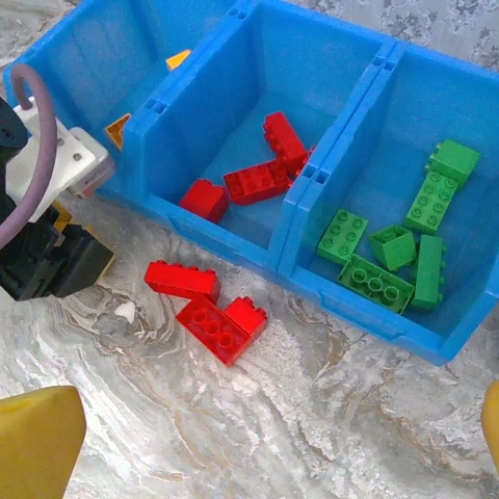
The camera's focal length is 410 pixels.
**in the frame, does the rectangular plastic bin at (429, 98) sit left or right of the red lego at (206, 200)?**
right

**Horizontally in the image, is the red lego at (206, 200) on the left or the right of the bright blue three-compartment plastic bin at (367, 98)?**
left

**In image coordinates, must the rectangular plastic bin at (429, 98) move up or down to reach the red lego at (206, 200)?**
down

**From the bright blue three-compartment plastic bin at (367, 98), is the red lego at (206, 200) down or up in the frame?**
down

